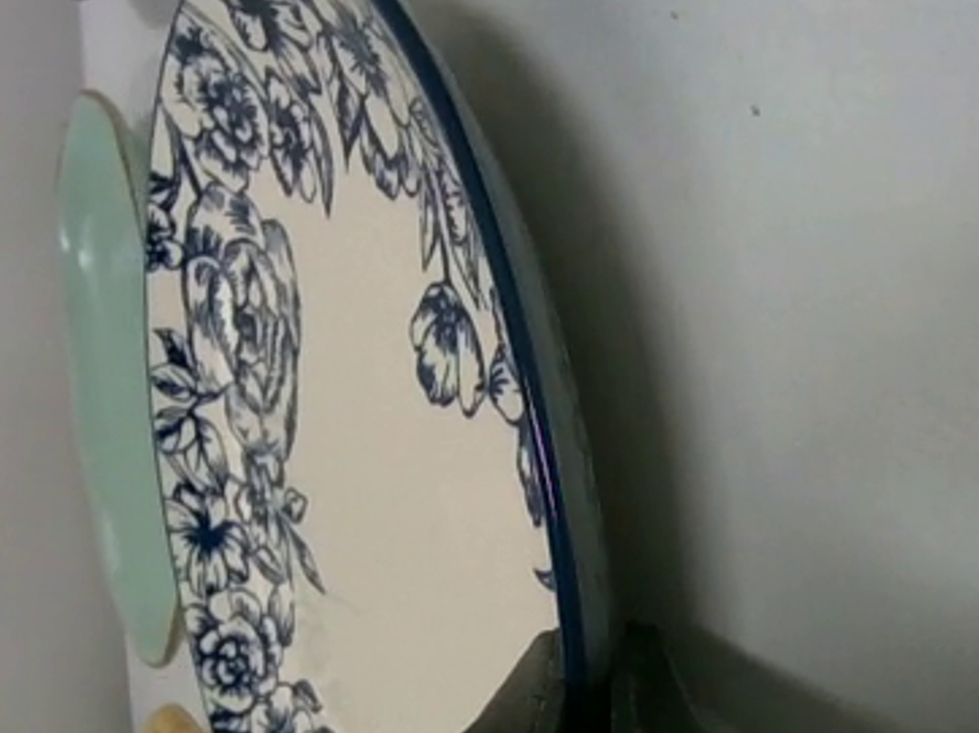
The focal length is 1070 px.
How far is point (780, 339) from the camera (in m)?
0.121
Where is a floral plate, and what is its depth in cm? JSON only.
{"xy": [385, 512], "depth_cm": 20.6}
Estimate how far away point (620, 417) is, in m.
0.149
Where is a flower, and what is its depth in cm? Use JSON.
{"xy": [447, 342], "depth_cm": 17.4}
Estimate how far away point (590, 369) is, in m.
0.153
